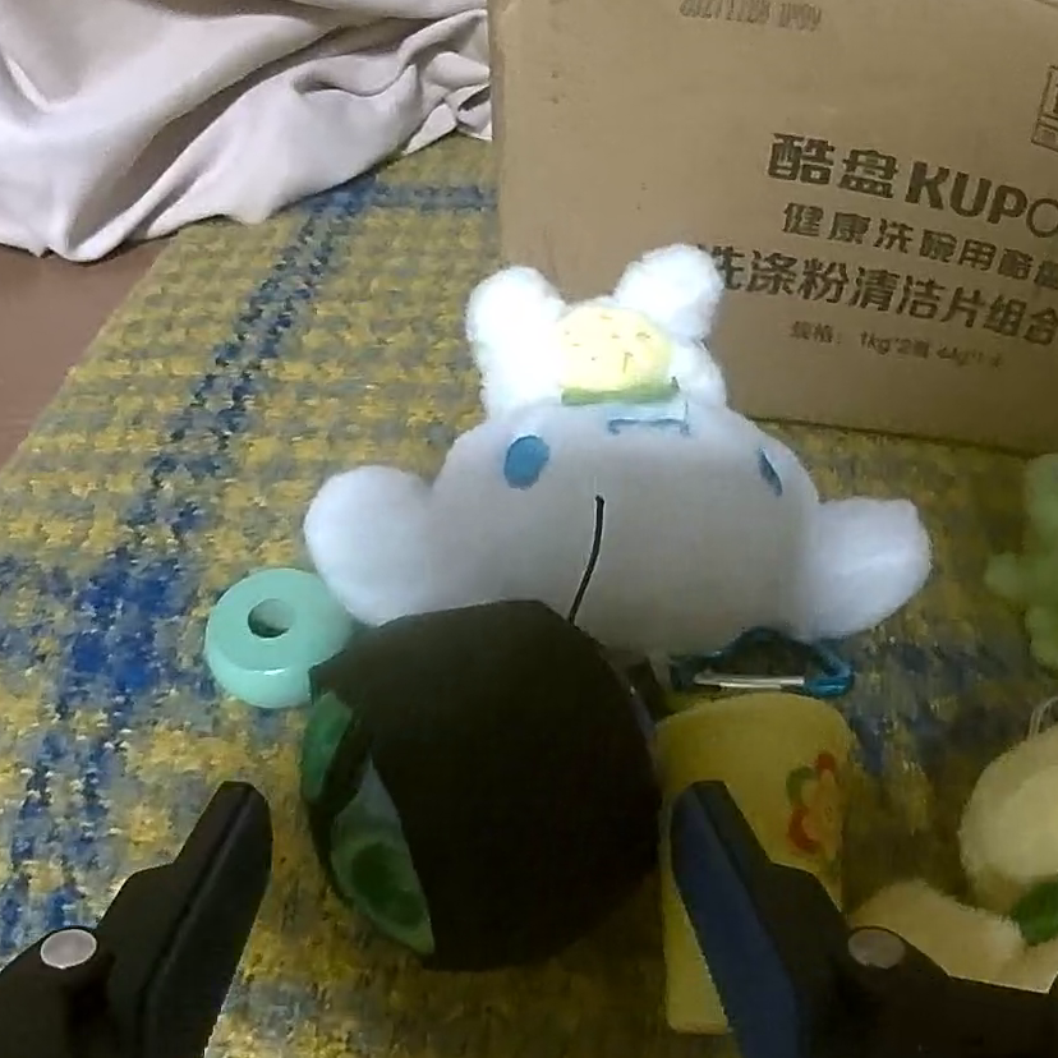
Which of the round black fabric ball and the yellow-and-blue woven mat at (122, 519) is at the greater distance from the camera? yellow-and-blue woven mat
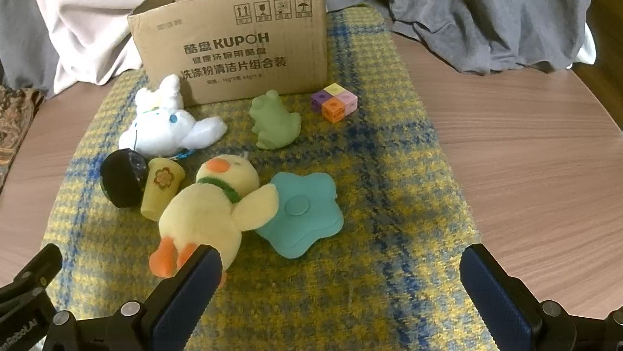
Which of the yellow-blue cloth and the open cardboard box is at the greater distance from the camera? open cardboard box
